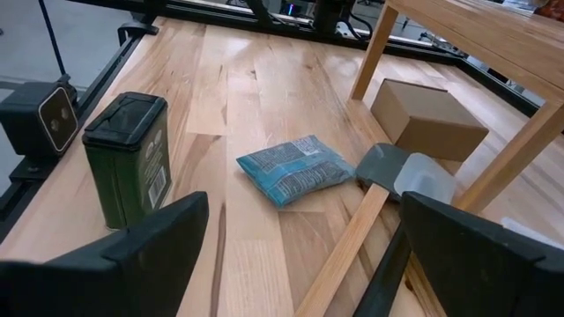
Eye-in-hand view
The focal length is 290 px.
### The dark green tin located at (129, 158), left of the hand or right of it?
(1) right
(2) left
2

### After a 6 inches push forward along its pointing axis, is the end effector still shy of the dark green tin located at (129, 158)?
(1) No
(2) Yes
1

